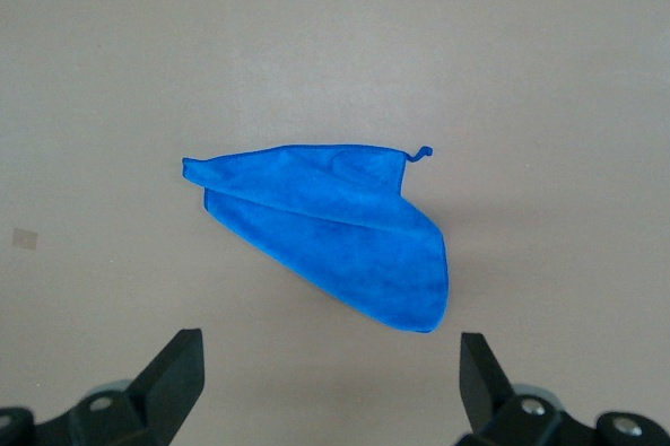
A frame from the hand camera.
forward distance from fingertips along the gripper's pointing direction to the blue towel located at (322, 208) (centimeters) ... 37.8
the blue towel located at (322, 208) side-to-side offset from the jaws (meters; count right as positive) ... -0.037
